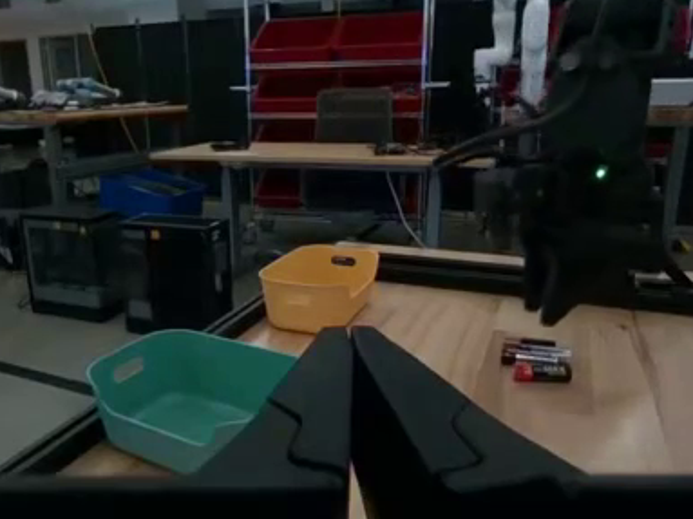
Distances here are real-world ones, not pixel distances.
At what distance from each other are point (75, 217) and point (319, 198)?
150.3 centimetres

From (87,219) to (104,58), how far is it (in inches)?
99.39

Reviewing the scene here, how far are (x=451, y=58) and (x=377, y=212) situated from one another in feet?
3.578

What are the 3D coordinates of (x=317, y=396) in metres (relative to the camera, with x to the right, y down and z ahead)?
(-0.004, 0.018, 0.075)

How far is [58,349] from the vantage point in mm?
2462

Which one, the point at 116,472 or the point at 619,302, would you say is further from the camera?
the point at 619,302

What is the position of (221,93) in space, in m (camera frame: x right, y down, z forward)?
(-0.932, -1.236, 4.269)

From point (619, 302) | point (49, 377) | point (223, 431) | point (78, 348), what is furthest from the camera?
point (78, 348)

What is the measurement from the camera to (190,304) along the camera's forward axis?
2642 mm

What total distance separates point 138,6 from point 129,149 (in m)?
1.722

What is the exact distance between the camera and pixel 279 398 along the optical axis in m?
0.074

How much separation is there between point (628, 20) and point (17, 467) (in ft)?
1.770

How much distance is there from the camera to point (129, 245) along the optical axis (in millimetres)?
2720

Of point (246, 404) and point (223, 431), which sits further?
point (246, 404)

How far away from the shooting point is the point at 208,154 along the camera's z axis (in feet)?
10.802

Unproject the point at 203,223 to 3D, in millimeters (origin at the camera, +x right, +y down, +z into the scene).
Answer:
(-658, -165, 2637)

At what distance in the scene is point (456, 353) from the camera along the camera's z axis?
1.924 feet

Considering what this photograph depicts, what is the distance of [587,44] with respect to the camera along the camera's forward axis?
16.19 inches

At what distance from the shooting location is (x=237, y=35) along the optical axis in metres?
4.244

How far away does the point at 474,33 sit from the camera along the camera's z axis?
3.708m

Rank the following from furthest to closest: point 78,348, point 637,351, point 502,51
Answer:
point 502,51
point 78,348
point 637,351

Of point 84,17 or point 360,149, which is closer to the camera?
point 360,149

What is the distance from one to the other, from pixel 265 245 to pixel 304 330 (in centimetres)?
321.3
